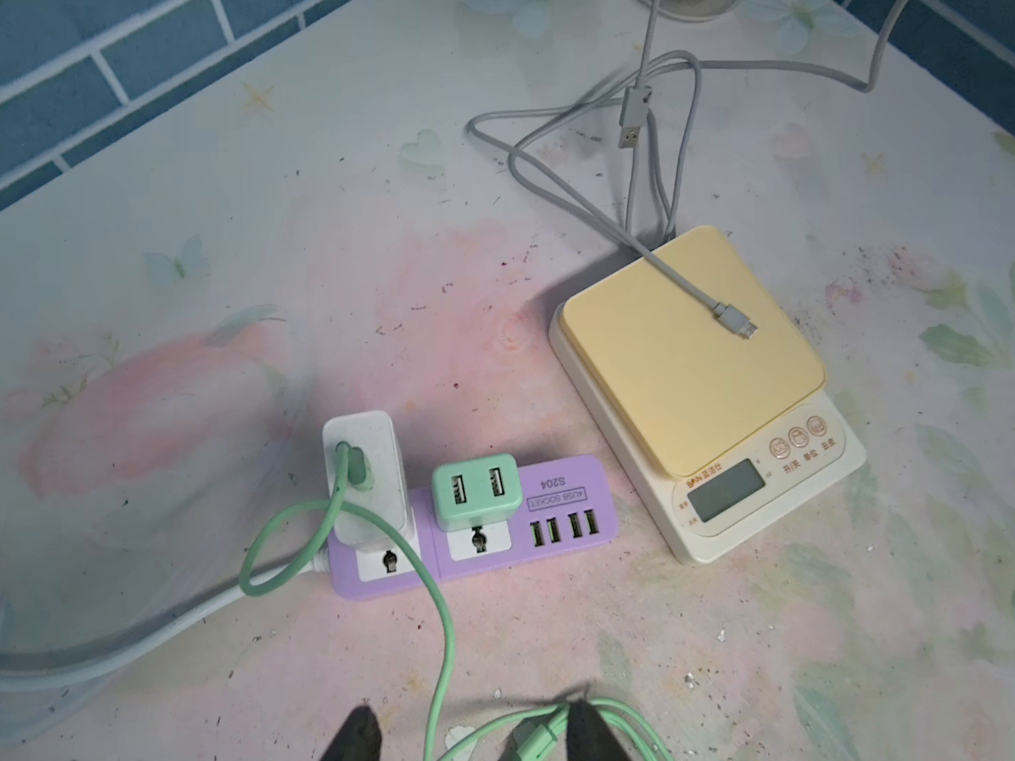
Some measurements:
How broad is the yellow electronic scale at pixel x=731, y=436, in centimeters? 13.3 cm.
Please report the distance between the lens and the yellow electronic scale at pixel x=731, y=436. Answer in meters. 0.273 m.
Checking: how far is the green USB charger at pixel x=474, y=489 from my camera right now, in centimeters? 21.7 cm.
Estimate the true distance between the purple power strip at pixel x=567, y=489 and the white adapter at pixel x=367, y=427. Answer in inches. 4.6 in.
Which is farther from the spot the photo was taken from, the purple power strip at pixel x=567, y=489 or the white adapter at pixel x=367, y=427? The purple power strip.
